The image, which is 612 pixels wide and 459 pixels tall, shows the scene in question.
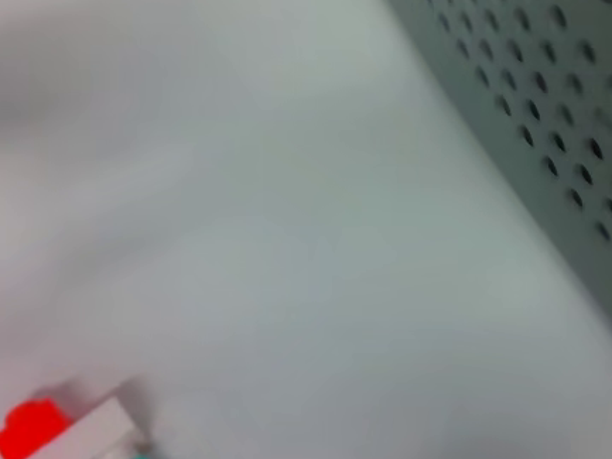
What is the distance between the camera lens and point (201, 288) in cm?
23.7

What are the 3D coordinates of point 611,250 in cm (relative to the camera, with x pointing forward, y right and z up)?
(19.3, 7.0, -0.5)

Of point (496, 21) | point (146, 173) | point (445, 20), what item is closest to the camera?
point (496, 21)

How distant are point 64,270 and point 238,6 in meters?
0.10

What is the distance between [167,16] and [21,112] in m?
0.06

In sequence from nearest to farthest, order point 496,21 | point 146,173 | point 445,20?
point 496,21
point 445,20
point 146,173

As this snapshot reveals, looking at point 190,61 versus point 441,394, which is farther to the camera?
point 190,61

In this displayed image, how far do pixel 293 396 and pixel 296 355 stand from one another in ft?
0.04

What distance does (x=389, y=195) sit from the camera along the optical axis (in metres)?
0.25

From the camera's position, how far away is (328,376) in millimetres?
222

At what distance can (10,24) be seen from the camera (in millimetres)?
290

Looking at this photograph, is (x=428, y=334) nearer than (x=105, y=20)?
Yes

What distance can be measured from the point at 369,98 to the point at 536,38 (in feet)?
0.29

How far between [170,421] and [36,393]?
0.118 feet

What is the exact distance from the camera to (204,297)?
23.6 cm

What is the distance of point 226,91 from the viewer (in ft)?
0.89

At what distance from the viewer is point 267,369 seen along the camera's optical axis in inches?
8.84

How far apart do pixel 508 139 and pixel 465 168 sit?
0.103ft

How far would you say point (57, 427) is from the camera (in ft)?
0.68

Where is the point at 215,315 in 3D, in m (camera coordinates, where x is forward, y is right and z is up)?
(0.233, -0.024, -0.023)

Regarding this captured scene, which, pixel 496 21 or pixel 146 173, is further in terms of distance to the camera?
pixel 146 173

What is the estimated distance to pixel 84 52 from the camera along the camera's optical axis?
11.09 inches

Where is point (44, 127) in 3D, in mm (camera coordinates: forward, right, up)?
(268, -79, 31)
